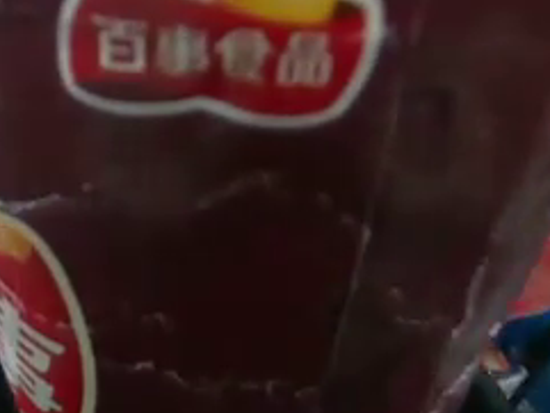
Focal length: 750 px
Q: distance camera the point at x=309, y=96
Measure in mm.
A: about 44 mm
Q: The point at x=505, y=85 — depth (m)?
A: about 0.046 m
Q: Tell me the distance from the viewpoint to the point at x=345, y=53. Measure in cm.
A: about 4.3 cm
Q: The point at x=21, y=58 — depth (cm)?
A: about 4.3 cm
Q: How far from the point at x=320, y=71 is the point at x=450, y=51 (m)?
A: about 0.007 m
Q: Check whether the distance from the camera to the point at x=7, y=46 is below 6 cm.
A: yep
